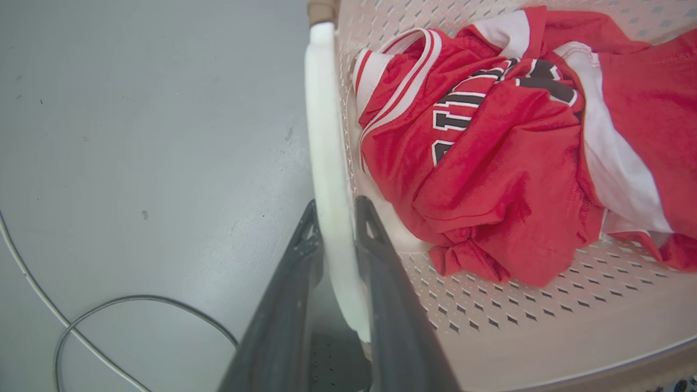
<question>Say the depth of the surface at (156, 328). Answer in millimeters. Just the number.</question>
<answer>292</answer>
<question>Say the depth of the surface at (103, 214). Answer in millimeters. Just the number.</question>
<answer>280</answer>
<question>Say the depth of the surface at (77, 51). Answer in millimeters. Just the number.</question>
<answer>263</answer>
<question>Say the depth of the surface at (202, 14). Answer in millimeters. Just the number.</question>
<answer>262</answer>
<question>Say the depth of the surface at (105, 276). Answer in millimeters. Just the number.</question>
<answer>287</answer>
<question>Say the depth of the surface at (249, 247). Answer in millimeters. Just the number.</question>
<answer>282</answer>
